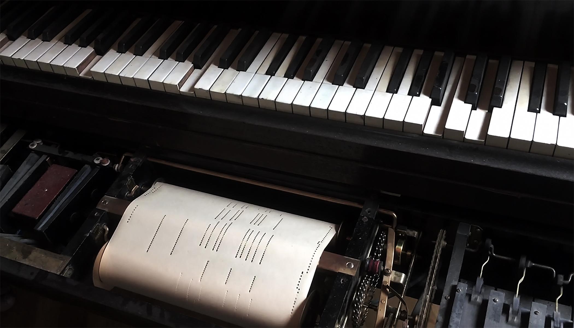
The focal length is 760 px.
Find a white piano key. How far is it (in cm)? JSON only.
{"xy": [546, 117], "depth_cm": 87.7}
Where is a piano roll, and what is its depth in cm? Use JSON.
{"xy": [214, 256], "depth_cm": 92.9}
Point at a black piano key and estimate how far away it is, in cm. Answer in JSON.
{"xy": [476, 80], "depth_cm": 91.9}
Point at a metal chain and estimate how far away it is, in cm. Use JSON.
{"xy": [367, 286], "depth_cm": 95.6}
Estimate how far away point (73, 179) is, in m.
1.068
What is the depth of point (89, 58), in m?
1.058
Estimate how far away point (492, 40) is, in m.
0.956
